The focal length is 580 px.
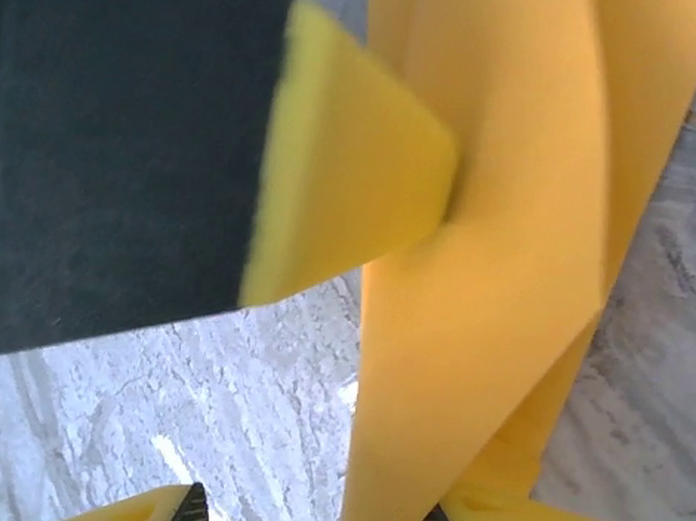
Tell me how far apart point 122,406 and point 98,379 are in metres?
0.016

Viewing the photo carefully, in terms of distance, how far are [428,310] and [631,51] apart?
0.179 ft

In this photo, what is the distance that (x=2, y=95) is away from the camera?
2.34 inches

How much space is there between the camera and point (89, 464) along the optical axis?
18.8cm

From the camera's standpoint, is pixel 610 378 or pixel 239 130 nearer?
pixel 239 130

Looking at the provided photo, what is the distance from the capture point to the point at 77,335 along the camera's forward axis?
67 mm

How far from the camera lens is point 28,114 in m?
0.060

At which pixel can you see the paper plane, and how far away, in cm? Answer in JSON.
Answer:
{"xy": [490, 243], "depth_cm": 9.3}

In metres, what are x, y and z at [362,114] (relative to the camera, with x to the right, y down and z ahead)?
(0.002, -0.018, 0.072)

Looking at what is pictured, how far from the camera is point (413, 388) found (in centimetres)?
9.8

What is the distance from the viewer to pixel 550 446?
107 mm

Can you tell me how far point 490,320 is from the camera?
0.304ft

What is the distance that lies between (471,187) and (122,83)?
0.184 feet

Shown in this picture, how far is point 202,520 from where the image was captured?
0.285 ft

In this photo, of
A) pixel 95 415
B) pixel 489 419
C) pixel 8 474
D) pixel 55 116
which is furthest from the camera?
pixel 8 474

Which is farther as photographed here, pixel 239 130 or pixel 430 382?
pixel 430 382

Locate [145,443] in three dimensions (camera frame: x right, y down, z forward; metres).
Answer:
(-0.062, 0.056, 0.171)

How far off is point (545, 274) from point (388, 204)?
2.7cm
